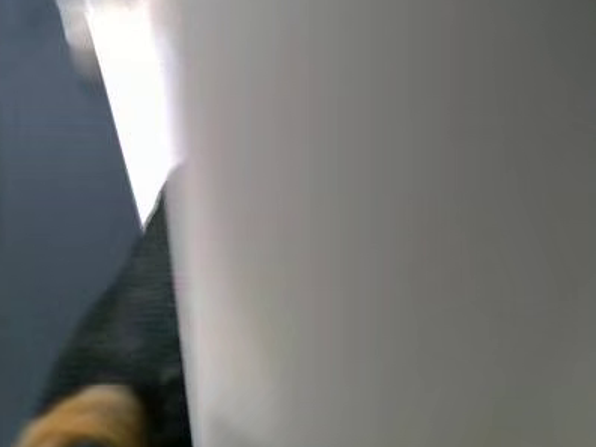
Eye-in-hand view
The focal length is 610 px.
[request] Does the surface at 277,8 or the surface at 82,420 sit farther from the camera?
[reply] the surface at 82,420
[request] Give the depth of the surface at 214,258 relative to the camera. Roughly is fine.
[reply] 6 cm
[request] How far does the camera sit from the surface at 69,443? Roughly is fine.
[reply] 7 cm
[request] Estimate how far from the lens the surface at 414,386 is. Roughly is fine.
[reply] 6 cm
